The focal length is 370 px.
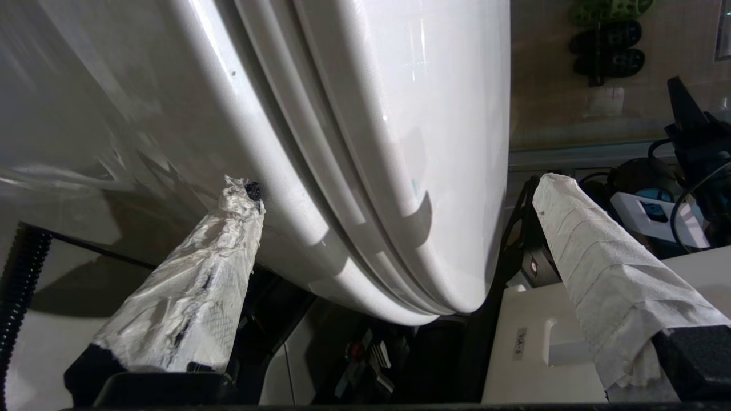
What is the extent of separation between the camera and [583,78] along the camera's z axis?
1431 millimetres

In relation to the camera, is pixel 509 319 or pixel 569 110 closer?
pixel 509 319

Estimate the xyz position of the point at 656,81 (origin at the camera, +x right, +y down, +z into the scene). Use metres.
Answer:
(1.062, -0.483, 1.343)

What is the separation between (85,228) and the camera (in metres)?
0.44

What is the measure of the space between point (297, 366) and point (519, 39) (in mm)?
1520

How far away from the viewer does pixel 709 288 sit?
0.30m

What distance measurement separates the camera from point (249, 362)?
36.7cm

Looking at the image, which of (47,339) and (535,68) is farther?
(535,68)

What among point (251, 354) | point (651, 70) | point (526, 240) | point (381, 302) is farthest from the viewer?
point (651, 70)

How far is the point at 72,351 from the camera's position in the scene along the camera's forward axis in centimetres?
43.2

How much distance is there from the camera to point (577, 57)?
1.41 metres

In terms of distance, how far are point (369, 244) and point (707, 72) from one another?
1715 millimetres

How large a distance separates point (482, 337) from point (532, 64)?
1.41 meters

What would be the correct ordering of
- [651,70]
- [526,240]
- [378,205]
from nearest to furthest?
[378,205]
[526,240]
[651,70]

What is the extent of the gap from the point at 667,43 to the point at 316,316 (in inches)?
62.47

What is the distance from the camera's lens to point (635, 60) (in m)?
1.33

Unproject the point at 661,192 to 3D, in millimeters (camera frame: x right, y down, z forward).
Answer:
(400, -29, 499)

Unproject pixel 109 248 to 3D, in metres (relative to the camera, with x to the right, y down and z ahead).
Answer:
(-0.324, 0.044, 0.461)

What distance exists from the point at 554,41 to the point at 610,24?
18.2 cm

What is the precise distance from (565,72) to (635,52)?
0.749 ft

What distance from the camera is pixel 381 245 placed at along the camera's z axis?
0.17 metres

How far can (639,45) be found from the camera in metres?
1.33

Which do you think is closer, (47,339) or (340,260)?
(340,260)
